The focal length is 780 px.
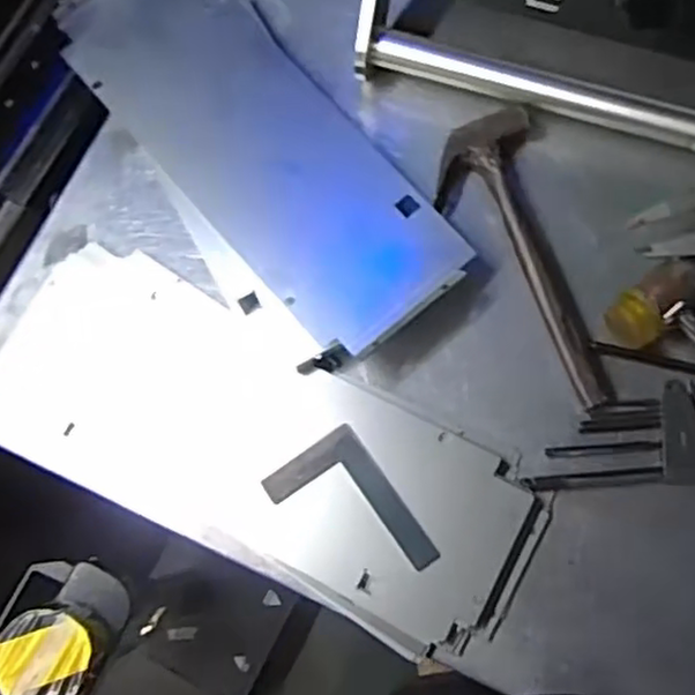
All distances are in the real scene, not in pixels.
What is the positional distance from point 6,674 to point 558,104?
69.4cm

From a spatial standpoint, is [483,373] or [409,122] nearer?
[483,373]

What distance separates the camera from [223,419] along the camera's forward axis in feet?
2.060

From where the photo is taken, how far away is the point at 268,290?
25.28 inches

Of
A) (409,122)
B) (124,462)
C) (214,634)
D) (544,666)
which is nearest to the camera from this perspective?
(544,666)

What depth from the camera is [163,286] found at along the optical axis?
666 millimetres

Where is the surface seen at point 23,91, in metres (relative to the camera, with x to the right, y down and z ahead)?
(-0.286, -0.225, 0.739)

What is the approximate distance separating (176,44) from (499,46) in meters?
0.284

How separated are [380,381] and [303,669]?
104.1 centimetres

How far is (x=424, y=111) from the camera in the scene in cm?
69.9

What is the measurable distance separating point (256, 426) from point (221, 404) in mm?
36

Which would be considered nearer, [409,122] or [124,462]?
[124,462]

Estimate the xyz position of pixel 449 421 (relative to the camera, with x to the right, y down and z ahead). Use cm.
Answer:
(8.3, 6.1, 62.0)

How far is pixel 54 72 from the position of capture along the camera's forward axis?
0.749 metres

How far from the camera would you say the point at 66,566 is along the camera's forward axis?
78.9cm

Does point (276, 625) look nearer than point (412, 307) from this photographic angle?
No

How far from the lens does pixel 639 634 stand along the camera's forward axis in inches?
22.16

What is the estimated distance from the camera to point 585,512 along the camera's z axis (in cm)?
59.2

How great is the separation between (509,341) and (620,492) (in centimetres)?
15.2

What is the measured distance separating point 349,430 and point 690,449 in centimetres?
27.0

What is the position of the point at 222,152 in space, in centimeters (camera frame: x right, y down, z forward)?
(-10.3, -16.0, 67.2)

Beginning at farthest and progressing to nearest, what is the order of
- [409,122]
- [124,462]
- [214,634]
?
[214,634] > [409,122] > [124,462]

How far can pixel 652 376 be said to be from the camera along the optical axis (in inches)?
24.21
